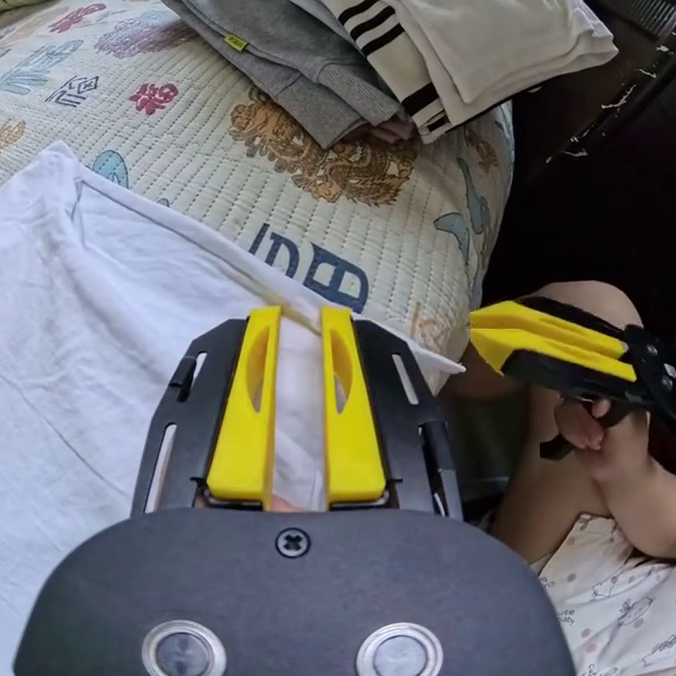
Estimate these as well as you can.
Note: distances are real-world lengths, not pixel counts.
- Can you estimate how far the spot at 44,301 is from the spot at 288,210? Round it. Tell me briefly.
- 22 centimeters
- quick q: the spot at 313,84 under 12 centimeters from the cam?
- no
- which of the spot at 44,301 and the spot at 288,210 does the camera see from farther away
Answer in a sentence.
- The spot at 288,210 is deeper.
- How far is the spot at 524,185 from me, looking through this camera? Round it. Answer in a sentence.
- It's 61 centimeters away.
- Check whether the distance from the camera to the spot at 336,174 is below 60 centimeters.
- yes
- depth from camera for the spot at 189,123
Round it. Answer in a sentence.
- The camera is 26 centimeters from the spot at 189,123.
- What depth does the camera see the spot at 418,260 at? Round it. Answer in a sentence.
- It's 29 centimeters away.
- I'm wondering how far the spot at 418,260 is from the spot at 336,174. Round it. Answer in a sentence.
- That's roughly 12 centimeters.
